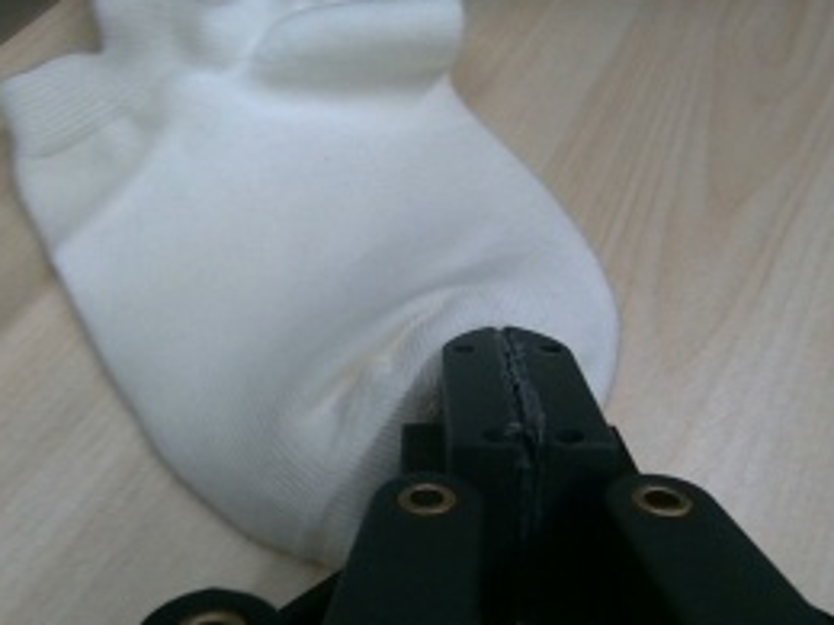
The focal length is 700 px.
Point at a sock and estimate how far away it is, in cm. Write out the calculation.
Pixel: (296, 222)
Edge pixels: (85, 326), (477, 121)
Size in the image = √((477 − 85)² + (326 − 121)²) = 442 px
True size ≈ 8.5 cm
Depth = focal length × true size / size in the image = 700 × 8.5 / 442 = 13.5 cm
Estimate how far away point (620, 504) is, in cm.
6.8
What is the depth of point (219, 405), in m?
0.109
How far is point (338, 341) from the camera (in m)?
0.096
